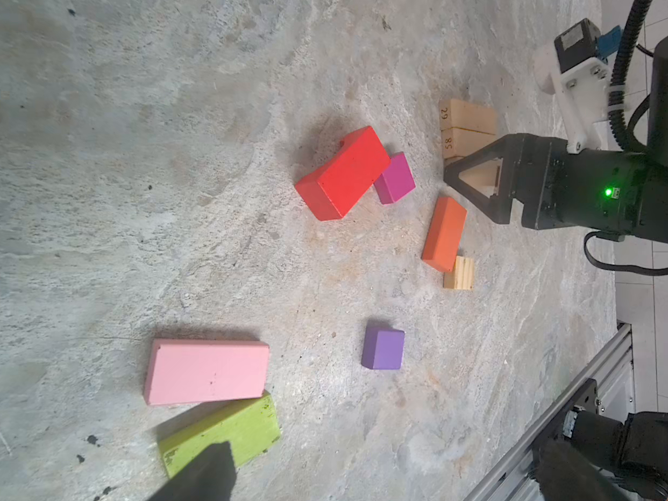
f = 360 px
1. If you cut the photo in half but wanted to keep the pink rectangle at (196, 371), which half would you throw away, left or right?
right
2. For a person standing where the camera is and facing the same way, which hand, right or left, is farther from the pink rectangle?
right
